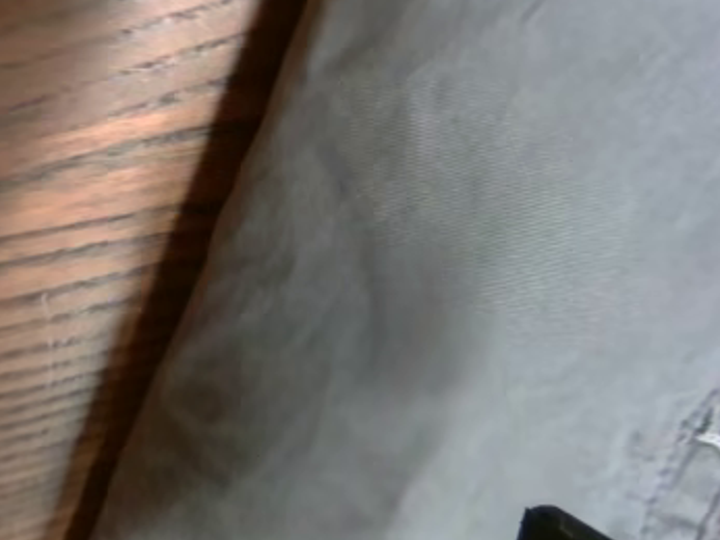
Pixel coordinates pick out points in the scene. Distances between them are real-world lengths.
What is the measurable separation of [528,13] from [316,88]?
3.6 centimetres

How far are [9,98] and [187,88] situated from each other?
0.098 ft

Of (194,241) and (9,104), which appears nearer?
(9,104)

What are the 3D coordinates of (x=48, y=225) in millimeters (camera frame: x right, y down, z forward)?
(-56, -8, 114)

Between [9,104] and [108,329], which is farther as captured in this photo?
[108,329]

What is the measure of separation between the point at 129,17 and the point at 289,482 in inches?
3.56

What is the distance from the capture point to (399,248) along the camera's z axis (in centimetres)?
12.2

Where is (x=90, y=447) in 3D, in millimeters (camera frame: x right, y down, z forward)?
(-58, 39, 138)

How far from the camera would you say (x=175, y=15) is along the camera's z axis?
4.32 inches

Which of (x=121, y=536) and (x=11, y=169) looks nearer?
(x=11, y=169)

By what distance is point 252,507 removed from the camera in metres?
0.132

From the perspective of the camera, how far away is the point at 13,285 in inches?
4.57

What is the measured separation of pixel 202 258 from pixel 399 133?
1.79 inches

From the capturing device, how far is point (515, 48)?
0.117m

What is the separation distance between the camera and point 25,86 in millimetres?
104

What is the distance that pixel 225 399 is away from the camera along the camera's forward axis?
123mm

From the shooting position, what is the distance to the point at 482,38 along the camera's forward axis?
4.46 inches

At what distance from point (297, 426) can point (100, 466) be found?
0.162 ft

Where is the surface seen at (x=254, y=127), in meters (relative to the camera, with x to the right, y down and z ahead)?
(-0.020, -0.026, 0.124)

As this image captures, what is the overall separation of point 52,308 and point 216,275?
34 mm

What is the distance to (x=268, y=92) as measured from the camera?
12.2 cm
